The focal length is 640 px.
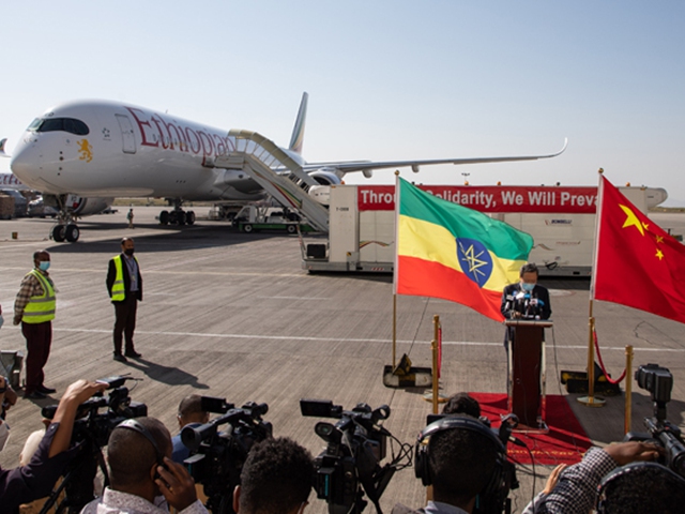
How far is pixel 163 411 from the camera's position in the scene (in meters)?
7.26

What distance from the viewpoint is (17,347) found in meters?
10.5

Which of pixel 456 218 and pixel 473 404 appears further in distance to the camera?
pixel 456 218

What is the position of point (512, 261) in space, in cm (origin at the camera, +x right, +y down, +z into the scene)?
(198, 6, 738)

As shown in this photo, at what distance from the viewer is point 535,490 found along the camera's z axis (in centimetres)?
530

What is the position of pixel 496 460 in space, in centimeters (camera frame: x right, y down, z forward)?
(67, 89, 276)

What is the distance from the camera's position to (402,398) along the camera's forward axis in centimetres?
771

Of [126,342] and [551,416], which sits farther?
[126,342]

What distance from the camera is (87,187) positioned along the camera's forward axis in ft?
85.3

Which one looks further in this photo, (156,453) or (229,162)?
(229,162)

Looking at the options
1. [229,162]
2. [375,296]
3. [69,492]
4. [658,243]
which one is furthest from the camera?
[229,162]

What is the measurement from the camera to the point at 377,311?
13532 millimetres

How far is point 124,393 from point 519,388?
438 cm

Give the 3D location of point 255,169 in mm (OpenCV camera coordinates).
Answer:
(-3942, -3950, 28930)

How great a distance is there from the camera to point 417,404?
7514mm

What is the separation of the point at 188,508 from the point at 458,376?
6.45m

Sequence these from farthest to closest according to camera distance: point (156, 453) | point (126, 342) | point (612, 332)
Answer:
point (612, 332) → point (126, 342) → point (156, 453)

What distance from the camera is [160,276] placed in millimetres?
18462

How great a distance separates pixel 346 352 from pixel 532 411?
372 centimetres

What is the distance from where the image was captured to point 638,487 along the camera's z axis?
226 centimetres

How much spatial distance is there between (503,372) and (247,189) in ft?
105

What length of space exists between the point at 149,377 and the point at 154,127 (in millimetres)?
22807

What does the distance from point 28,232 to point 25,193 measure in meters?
24.9
